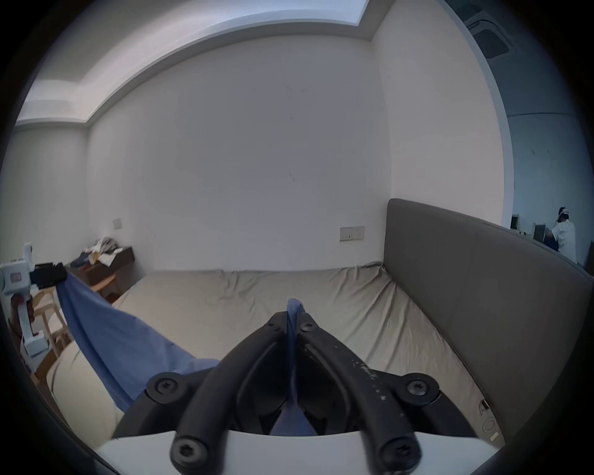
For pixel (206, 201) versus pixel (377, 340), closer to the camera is pixel (377, 340).
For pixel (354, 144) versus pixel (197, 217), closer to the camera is pixel (354, 144).
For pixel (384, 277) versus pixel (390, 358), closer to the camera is pixel (390, 358).
